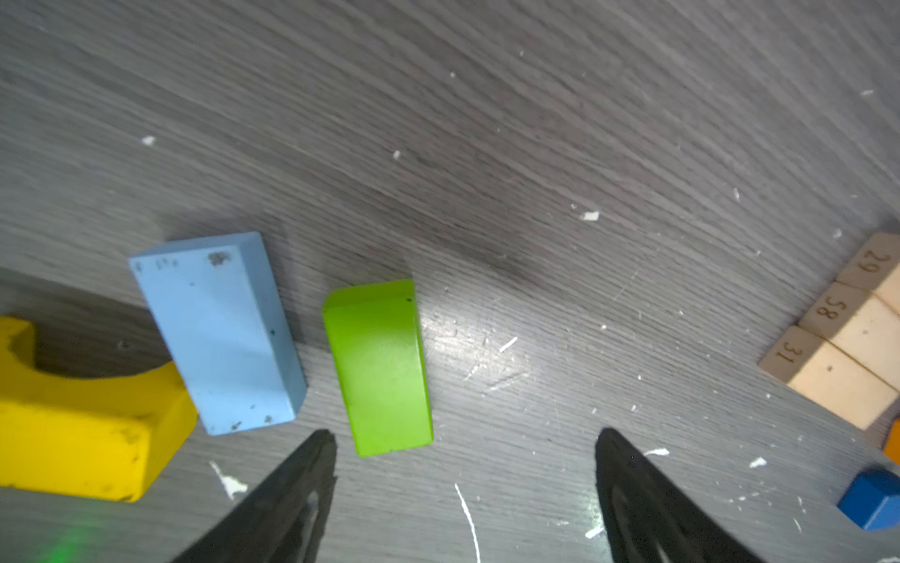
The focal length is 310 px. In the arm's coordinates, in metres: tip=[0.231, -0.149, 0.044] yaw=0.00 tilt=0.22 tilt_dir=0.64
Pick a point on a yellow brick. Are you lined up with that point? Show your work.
Yellow brick: at (92, 437)
Where the gripper would land: (440, 370)
Error right in the image ~ -0.096 m
Error up in the image ~ 0.012 m (as if seen from straight overhead; perspective puts the point's pixel below the landing spot)
Image right, in the arm's axes = (cos(yaw), sin(yaw)) = (cos(0.00), sin(0.00)) = (1.000, 0.000)
Image up, in the arm's axes = (-sin(yaw), cos(yaw)) = (0.000, 1.000)
Move = error right * image right + error up * image up = -0.096 * (1.000, 0.000) + 0.012 * (0.000, 1.000) = (-0.096, 0.012) m
Target = tip + move = (0.231, -0.149) + (-0.096, 0.012) = (0.135, -0.137) m
Distance to move = sqrt((-0.096)**2 + 0.012**2) = 0.097 m
Lined up (within 0.02 m)? 0.097 >= 0.02, so no
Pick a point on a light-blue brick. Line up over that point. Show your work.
Light-blue brick: at (204, 280)
Where the gripper would land: (440, 370)
Error right in the image ~ -0.067 m
Error up in the image ~ 0.048 m
Image right, in the arm's axes = (cos(yaw), sin(yaw)) = (cos(0.00), sin(0.00)) = (1.000, 0.000)
Image up, in the arm's axes = (-sin(yaw), cos(yaw)) = (0.000, 1.000)
Move = error right * image right + error up * image up = -0.067 * (1.000, 0.000) + 0.048 * (0.000, 1.000) = (-0.067, 0.048) m
Target = tip + move = (0.231, -0.149) + (-0.067, 0.048) = (0.164, -0.101) m
Distance to move = sqrt((-0.067)**2 + 0.048**2) = 0.082 m
Lined up before moving (within 0.02 m)? 0.082 >= 0.02, so no
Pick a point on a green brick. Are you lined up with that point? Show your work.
Green brick: at (370, 315)
Where the gripper would land: (440, 370)
Error right in the image ~ -0.023 m
Error up in the image ~ 0.033 m
Image right, in the arm's axes = (cos(yaw), sin(yaw)) = (cos(0.00), sin(0.00)) = (1.000, 0.000)
Image up, in the arm's axes = (-sin(yaw), cos(yaw)) = (0.000, 1.000)
Move = error right * image right + error up * image up = -0.023 * (1.000, 0.000) + 0.033 * (0.000, 1.000) = (-0.023, 0.033) m
Target = tip + move = (0.231, -0.149) + (-0.023, 0.033) = (0.208, -0.116) m
Distance to move = sqrt((-0.023)**2 + 0.033**2) = 0.040 m
Lined up (within 0.02 m)? 0.040 >= 0.02, so no
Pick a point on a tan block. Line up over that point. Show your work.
Tan block: at (804, 360)
Where the gripper would land: (440, 370)
Error right in the image ~ 0.167 m
Error up in the image ~ -0.006 m (as if seen from straight overhead; perspective puts the point's pixel above the landing spot)
Image right, in the arm's axes = (cos(yaw), sin(yaw)) = (cos(0.00), sin(0.00)) = (1.000, 0.000)
Image up, in the arm's axes = (-sin(yaw), cos(yaw)) = (0.000, 1.000)
Move = error right * image right + error up * image up = 0.167 * (1.000, 0.000) + (-0.006) * (0.000, 1.000) = (0.167, -0.006) m
Target = tip + move = (0.231, -0.149) + (0.167, -0.006) = (0.398, -0.155) m
Distance to move = sqrt(0.167**2 + (-0.006)**2) = 0.167 m
Lined up before moving (within 0.02 m)? 0.167 >= 0.02, so no
